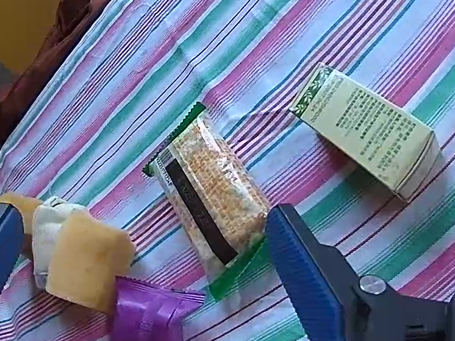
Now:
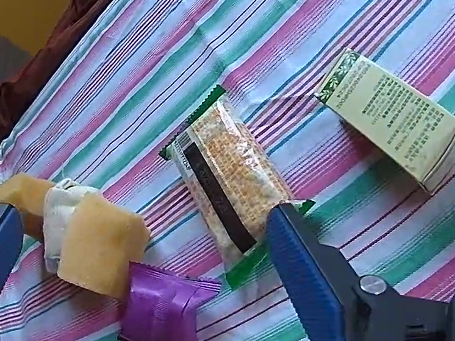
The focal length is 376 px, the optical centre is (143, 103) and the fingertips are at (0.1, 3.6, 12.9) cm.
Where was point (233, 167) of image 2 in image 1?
[213, 182]
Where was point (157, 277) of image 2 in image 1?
[142, 290]
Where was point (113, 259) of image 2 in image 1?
[99, 274]
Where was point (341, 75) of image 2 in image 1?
[315, 89]
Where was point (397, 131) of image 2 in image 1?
[370, 143]
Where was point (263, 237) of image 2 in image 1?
[244, 249]
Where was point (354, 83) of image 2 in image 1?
[328, 97]
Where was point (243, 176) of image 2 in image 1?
[223, 190]
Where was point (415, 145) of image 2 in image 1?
[388, 155]
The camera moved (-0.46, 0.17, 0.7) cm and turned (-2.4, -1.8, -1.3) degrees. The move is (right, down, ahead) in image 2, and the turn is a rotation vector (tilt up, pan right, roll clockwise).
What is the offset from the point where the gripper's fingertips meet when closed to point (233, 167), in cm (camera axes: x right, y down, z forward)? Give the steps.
In image 1: (213, 182)
Lens distortion: too large to triangulate
Depth ≈ 20.3 cm
Right of the camera ≈ 5.0 cm
Down from the camera ≈ 3.6 cm
From the fingertips = (right, down, depth) − fingertips = (5.0, 3.6, 20.3) − (0.1, 3.6, 12.9) = (4.9, 0.0, 7.4) cm
Between the fingers? no
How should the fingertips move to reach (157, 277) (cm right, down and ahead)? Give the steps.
In image 1: (142, 290)
Lens distortion: too large to triangulate
Depth ≈ 20.0 cm
Right of the camera ≈ 0.8 cm
Down from the camera ≈ 10.0 cm
From the fingertips = (right, down, depth) − fingertips = (0.8, 10.0, 20.0) − (0.1, 3.6, 12.9) = (0.7, 6.4, 7.1) cm
Between the fingers? no
